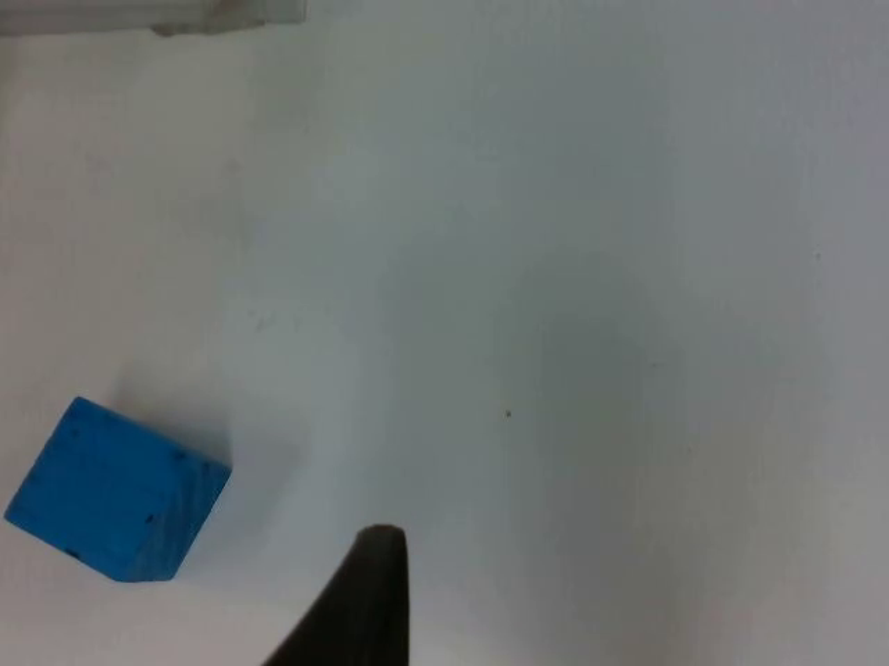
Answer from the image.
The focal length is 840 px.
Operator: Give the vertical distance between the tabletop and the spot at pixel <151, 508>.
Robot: 0.051m
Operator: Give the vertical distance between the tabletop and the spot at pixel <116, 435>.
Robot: 0.051m
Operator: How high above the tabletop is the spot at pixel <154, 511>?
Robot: 0.051m
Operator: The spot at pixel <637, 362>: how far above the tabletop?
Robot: 0.000m
